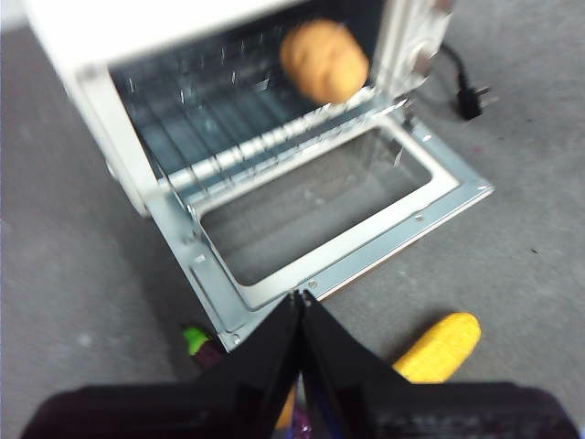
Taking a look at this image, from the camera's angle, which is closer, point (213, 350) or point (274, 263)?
point (213, 350)

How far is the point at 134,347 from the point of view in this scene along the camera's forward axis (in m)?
0.355

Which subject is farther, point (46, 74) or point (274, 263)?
point (46, 74)

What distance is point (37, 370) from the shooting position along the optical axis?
341 mm

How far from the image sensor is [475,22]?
2.037 ft

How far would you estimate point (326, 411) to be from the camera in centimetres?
8.2

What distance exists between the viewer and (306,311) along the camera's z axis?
112mm

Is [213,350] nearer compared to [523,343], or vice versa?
[213,350]

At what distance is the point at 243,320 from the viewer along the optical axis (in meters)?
0.327

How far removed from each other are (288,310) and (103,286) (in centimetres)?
32.4

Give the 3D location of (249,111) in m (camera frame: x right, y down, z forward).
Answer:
(-0.055, -0.122, 0.464)

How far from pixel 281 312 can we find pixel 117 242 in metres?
0.341

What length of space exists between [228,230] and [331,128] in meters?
0.153

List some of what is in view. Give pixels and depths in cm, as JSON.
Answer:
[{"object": "potato", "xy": [324, 61], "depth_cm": 38.9}]

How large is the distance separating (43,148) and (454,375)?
477 millimetres

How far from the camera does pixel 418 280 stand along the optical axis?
0.398 m

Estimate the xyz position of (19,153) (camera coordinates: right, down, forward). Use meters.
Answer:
(-0.307, -0.073, 0.457)

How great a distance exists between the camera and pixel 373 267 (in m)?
0.361
